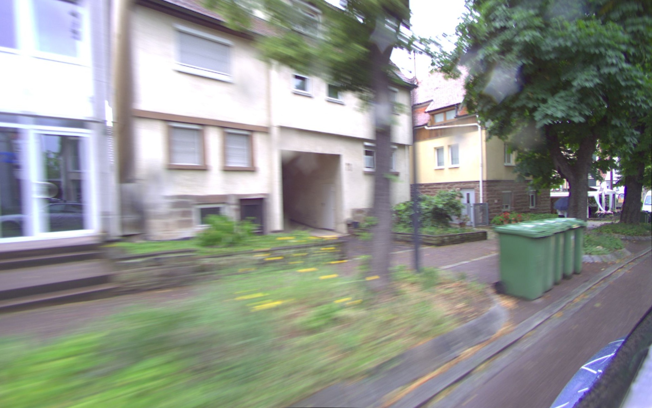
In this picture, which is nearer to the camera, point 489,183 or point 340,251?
point 340,251

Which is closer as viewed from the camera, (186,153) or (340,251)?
(340,251)

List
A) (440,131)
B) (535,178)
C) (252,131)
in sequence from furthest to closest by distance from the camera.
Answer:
1. (440,131)
2. (535,178)
3. (252,131)

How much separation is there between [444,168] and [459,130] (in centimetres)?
242

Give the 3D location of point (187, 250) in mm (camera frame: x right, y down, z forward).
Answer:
(-2303, 831, 5780)

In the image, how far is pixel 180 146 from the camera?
9278 millimetres

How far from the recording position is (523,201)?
20.9 metres

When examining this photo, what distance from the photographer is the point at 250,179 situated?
10.6m

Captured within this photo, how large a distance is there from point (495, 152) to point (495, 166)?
30.2 inches

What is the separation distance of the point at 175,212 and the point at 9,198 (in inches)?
169

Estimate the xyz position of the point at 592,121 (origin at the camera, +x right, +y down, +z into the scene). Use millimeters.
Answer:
(9194, -2558, 11436)

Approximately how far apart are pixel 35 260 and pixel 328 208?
33.4ft

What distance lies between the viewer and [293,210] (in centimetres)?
1717

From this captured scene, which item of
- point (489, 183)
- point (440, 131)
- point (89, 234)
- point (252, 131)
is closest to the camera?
point (89, 234)

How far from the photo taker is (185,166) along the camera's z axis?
9.14m

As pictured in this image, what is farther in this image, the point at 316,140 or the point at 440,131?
the point at 440,131

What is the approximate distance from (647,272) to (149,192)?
11312mm

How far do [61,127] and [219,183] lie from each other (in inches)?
163

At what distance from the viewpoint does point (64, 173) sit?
9.93 m

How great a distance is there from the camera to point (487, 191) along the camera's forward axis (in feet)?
62.3

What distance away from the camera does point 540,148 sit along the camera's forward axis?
11034mm

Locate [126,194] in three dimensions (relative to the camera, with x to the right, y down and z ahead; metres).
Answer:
(-4.70, -0.14, 8.13)

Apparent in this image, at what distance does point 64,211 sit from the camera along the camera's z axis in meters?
11.5
